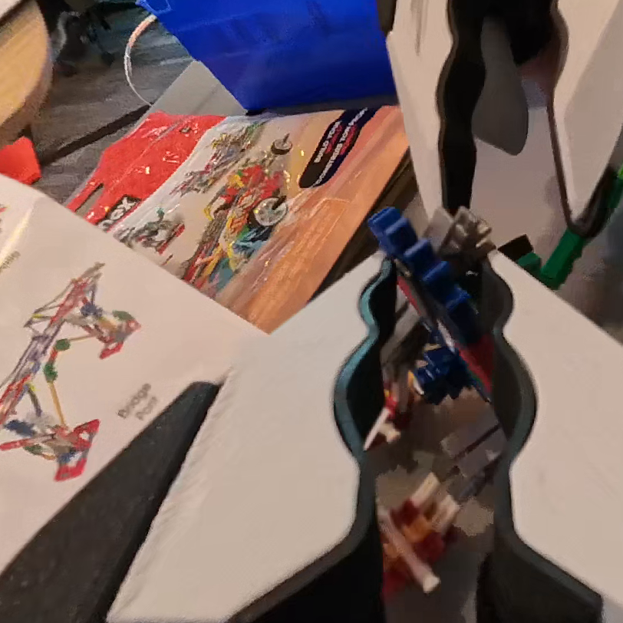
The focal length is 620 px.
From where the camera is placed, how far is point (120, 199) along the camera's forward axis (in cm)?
53.3

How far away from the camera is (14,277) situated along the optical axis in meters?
0.170

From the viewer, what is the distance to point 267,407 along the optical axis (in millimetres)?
93

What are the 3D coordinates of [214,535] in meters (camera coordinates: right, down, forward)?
(-0.010, 0.026, 0.075)

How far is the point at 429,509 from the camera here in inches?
6.93

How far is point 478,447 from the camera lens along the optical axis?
0.576 ft

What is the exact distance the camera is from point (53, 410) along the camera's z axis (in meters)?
0.159

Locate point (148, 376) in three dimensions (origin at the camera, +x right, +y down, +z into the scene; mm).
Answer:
(-37, 16, 163)

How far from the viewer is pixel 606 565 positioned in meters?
0.061

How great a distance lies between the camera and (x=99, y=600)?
2.76 inches

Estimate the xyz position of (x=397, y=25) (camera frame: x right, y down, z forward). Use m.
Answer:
(0.025, -0.078, 0.170)

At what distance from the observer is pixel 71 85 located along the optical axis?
3.830 m
